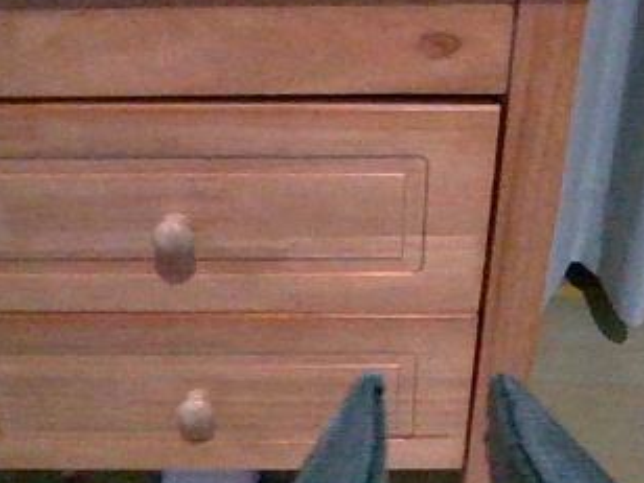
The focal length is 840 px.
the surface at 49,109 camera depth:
47.7 cm
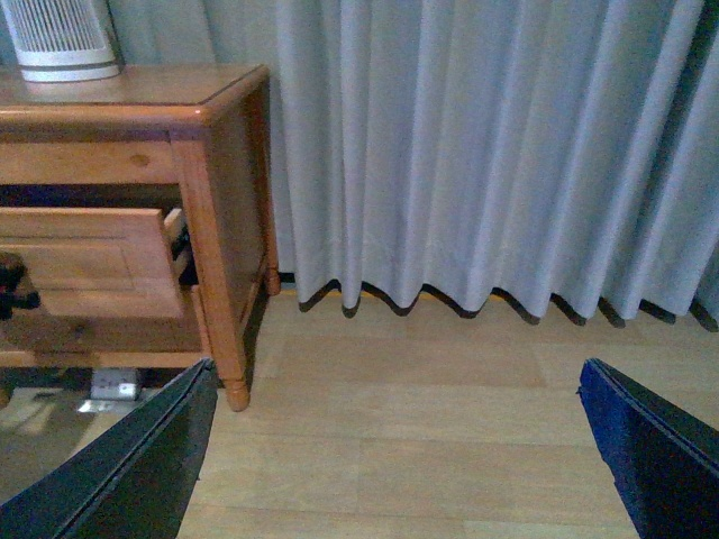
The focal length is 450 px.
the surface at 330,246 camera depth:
98.3 cm
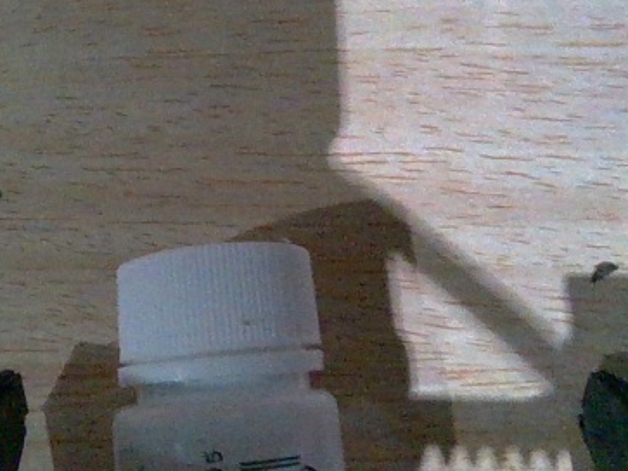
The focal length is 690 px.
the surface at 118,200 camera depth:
11.3 cm
